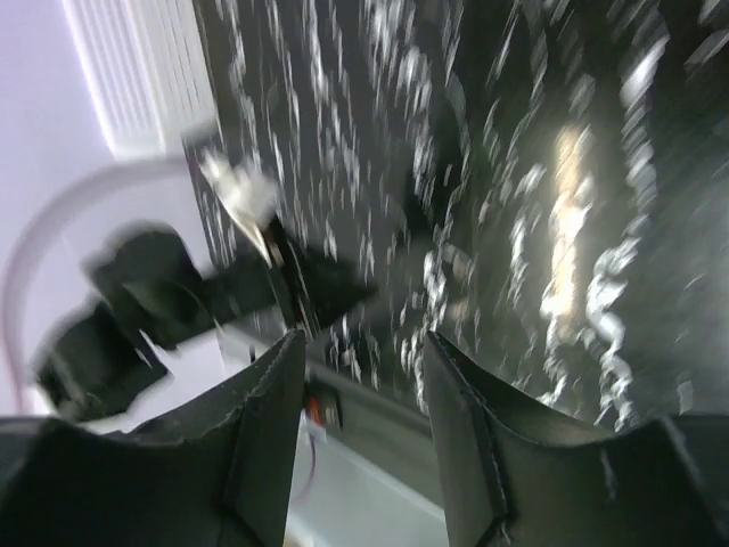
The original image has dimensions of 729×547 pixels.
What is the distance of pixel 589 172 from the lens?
1.052 ft

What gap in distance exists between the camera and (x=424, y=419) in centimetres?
56.6

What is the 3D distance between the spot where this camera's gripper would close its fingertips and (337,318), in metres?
0.27

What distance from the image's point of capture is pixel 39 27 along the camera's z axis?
26.17 inches

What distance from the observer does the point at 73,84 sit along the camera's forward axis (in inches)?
27.80

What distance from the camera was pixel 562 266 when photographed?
0.36 m

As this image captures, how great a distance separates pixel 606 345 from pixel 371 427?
1.292 ft

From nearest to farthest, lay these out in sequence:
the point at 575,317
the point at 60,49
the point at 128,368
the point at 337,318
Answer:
the point at 128,368, the point at 575,317, the point at 337,318, the point at 60,49

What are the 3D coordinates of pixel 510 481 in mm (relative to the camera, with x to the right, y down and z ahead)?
(20, 28, 61)

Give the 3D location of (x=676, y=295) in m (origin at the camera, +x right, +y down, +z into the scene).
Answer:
(0.215, 0.012, 0.309)

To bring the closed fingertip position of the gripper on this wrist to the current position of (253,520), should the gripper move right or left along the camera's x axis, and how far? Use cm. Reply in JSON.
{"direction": "left", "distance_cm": 2.0}

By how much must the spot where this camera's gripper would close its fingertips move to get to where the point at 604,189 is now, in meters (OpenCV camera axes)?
(0.170, -0.083, 0.168)

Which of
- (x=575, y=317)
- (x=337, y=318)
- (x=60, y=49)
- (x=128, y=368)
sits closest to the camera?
(x=128, y=368)

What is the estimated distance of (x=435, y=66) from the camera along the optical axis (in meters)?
0.38

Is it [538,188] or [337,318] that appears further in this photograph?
[337,318]

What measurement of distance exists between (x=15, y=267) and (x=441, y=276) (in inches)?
26.92

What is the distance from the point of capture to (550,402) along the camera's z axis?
0.42 metres

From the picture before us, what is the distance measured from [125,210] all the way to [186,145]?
164 millimetres

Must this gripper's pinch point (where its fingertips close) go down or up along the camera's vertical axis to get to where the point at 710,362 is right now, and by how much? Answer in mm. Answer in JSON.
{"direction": "down", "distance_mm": 40}

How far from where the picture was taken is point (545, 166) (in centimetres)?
34.2

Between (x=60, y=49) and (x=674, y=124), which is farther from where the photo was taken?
(x=60, y=49)

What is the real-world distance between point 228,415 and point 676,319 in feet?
1.12

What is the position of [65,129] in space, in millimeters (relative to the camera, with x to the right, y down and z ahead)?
(-489, -240, 711)

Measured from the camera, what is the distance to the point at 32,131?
68.3cm

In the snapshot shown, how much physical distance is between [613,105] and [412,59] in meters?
0.17

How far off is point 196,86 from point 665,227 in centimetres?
59.9

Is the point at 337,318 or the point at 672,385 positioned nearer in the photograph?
the point at 672,385
